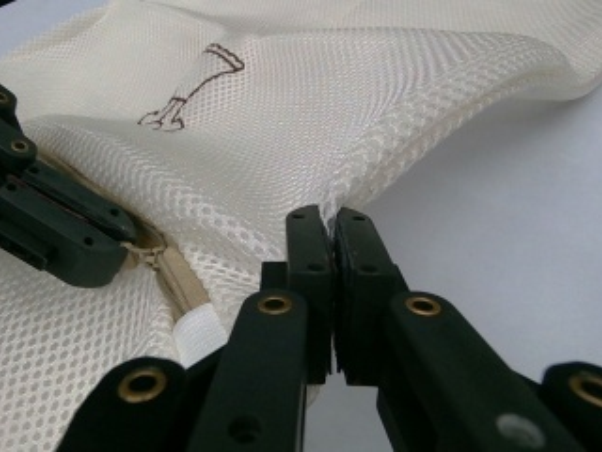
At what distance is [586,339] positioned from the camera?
15.1cm

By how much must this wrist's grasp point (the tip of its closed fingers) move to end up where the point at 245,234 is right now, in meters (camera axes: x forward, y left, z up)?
(0.004, 0.021, 0.004)

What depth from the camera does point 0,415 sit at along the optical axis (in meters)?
0.109

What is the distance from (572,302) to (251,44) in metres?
0.221

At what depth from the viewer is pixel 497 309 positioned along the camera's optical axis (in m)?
0.160

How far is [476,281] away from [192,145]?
150 millimetres

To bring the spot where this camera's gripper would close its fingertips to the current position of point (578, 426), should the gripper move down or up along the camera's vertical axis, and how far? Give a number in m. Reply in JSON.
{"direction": "down", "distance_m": 0.019}

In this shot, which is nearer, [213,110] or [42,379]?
[42,379]

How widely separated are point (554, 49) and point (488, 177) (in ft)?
0.199

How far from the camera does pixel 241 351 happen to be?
6.0 centimetres

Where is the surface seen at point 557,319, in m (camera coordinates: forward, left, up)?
(0.156, -0.097, -0.035)

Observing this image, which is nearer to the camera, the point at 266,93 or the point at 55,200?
the point at 55,200

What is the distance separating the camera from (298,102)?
0.218m

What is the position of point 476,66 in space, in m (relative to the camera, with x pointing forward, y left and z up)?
(0.156, -0.067, 0.060)

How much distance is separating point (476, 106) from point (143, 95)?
0.223 m

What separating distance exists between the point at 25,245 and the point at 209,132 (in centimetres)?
12.3

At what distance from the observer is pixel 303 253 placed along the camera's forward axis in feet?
0.283

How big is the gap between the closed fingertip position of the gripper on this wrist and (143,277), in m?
0.059

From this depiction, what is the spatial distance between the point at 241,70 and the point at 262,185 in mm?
103

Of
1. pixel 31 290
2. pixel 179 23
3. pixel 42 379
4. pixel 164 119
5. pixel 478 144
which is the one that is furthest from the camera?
pixel 179 23

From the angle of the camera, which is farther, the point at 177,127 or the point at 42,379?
the point at 177,127

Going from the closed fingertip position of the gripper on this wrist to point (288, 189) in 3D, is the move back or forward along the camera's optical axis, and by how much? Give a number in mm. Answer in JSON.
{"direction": "forward", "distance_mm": 66}

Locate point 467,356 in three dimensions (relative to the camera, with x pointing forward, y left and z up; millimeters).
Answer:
(58, -23, -18)

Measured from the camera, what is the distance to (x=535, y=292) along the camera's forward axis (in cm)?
16.3

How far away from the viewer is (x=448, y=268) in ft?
0.569

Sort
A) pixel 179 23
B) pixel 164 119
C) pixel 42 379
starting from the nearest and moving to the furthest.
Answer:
pixel 42 379
pixel 164 119
pixel 179 23

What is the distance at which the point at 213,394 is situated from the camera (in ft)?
0.171
